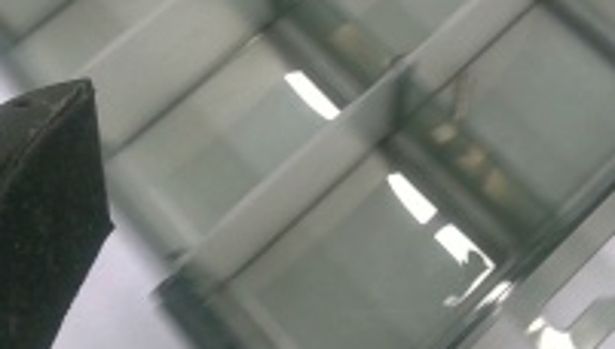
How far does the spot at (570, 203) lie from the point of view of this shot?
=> The spot at (570, 203) has a depth from the camera of 169mm.
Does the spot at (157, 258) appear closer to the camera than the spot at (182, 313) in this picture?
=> nope
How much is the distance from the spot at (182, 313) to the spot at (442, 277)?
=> The distance of the spot at (182, 313) from the spot at (442, 277) is about 67mm.
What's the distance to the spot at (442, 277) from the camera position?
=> In camera coordinates, the spot at (442, 277) has a depth of 170mm.
